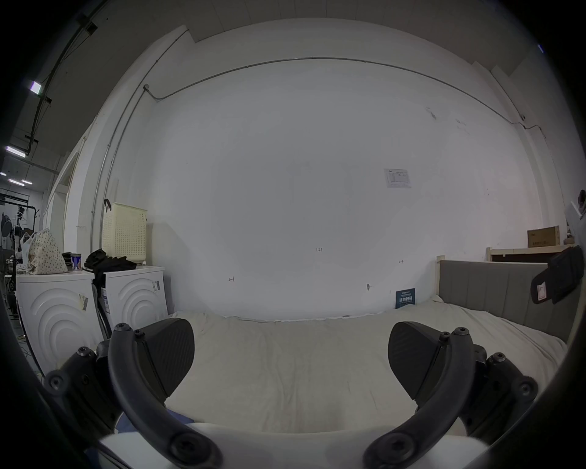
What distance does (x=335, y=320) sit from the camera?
3.294 feet

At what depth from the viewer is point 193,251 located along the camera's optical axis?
1251 mm

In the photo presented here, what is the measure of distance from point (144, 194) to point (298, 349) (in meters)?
1.990

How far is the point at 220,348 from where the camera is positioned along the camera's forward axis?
0.654m

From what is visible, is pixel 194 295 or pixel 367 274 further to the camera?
pixel 194 295

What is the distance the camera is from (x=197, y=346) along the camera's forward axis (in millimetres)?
636

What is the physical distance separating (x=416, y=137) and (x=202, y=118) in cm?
209.4

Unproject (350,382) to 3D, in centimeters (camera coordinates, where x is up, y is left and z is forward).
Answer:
(-48.4, -18.7, 41.9)

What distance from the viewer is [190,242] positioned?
4.134ft

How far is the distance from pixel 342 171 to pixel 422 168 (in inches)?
29.56

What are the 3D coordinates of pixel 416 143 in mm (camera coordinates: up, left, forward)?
(831, -1110, 1168)

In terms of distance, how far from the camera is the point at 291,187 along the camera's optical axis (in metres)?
1.217

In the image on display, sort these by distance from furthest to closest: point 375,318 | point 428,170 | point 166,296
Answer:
point 166,296 > point 428,170 > point 375,318

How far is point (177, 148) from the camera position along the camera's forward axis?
4.445ft

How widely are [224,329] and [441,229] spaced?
1736 mm

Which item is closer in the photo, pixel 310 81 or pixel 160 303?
pixel 160 303

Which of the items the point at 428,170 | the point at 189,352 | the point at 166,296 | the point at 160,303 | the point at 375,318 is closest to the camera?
the point at 189,352

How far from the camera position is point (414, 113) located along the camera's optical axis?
119.2cm

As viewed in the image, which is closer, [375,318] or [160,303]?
[375,318]

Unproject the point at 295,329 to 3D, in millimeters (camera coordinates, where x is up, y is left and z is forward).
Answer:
(-536, -13, 898)

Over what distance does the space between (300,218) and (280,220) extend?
0.141 meters

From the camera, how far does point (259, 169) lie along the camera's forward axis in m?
1.247

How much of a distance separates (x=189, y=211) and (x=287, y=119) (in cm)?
112.9
